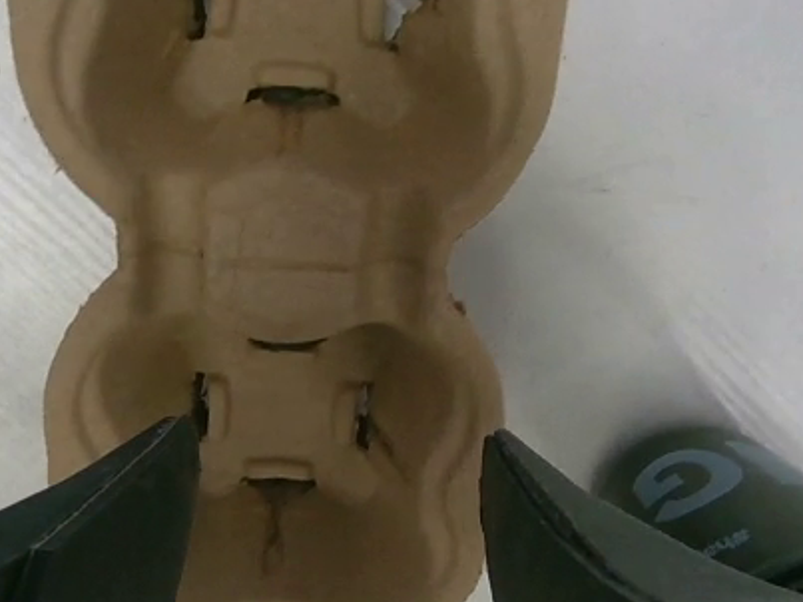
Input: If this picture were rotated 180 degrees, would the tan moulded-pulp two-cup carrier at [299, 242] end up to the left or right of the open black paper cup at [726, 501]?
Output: Right.
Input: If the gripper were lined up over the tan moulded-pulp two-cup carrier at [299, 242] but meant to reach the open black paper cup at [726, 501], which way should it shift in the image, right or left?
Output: Right.
